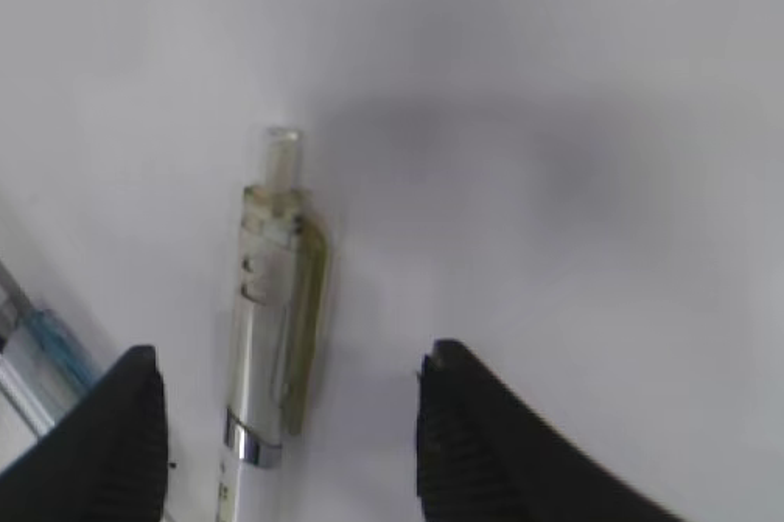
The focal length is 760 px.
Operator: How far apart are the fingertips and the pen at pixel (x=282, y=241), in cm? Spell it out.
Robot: three centimetres
